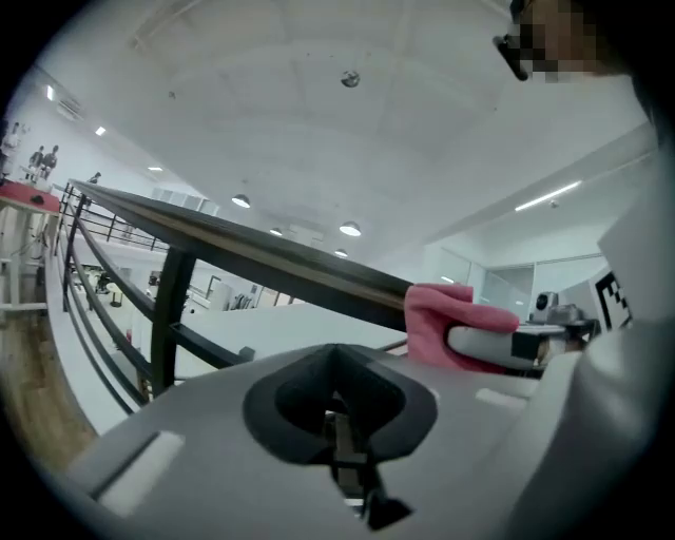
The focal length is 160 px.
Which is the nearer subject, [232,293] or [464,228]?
[464,228]

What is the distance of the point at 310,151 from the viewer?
2.697m

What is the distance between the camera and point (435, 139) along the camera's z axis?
1.720 m

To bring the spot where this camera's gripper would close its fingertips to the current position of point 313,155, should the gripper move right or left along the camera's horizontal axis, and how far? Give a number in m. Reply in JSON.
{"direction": "left", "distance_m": 0.421}

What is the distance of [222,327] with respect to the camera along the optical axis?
1394 millimetres

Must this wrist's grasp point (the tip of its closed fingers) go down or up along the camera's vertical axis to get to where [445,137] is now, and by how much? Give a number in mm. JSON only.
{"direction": "up", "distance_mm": 1958}

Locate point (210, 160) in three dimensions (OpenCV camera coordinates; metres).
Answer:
(-2.895, -2.542, 2.710)

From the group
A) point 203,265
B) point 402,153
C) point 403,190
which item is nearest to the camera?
point 402,153

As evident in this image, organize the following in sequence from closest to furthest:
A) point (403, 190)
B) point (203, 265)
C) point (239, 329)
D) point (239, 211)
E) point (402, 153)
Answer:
1. point (239, 329)
2. point (402, 153)
3. point (403, 190)
4. point (203, 265)
5. point (239, 211)

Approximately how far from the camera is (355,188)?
3369 millimetres

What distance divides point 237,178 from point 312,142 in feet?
8.127

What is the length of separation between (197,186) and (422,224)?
207.42 inches

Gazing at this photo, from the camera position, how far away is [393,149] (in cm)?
217.8

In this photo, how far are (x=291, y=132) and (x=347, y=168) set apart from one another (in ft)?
4.204

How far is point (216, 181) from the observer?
3.515m

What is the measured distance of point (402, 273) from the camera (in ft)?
10.215

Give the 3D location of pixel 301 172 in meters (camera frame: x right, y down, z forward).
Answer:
(-0.773, -2.266, 3.332)

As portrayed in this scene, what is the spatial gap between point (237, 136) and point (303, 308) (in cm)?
365.1

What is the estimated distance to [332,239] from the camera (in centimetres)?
563.1

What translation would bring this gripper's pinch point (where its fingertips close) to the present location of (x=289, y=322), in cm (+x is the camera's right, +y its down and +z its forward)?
(-43.5, 45.3, 133.1)

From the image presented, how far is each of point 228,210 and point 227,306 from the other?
12.204 feet

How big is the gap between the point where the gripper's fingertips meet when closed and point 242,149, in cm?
430.6

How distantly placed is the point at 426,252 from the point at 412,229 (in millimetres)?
473

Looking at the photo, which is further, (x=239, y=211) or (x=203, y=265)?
(x=239, y=211)

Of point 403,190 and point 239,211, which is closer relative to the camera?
point 403,190

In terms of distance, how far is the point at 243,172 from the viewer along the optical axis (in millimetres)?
3412

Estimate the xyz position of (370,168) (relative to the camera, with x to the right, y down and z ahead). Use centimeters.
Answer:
(70.4, -195.8, 272.7)
